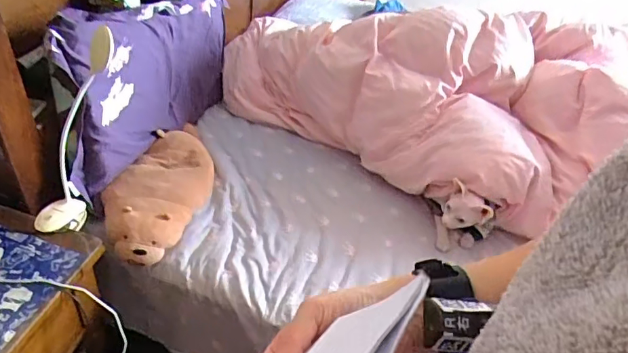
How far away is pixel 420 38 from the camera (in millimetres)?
1308

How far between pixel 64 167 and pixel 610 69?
1377 mm

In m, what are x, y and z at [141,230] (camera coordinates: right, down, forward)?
(-0.367, 0.114, 1.050)

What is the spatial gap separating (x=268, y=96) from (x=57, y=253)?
2.440ft

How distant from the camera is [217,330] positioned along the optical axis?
1.17m

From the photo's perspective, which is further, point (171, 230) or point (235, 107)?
point (235, 107)

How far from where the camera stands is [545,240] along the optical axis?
273 millimetres

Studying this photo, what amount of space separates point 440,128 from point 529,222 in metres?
0.30

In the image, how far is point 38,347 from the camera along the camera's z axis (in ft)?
3.05

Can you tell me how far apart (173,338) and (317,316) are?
94.7 cm

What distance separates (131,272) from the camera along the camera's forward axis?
3.560ft

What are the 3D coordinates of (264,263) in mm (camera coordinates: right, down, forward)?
(-110, 194, 1115)

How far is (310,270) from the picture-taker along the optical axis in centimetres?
113.3

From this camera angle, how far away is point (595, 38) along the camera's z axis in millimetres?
1348

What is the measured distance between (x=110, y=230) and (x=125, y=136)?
0.795 ft

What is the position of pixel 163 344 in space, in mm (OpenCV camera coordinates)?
(-368, 412, 1216)

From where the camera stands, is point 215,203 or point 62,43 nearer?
point 62,43

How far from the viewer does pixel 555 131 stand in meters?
1.24

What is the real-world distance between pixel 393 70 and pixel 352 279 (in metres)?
0.55

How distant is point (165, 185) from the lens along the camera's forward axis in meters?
1.14

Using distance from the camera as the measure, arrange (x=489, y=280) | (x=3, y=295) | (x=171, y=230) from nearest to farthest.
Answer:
(x=489, y=280)
(x=3, y=295)
(x=171, y=230)

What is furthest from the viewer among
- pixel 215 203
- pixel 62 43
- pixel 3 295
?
pixel 215 203

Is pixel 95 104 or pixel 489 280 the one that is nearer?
pixel 489 280
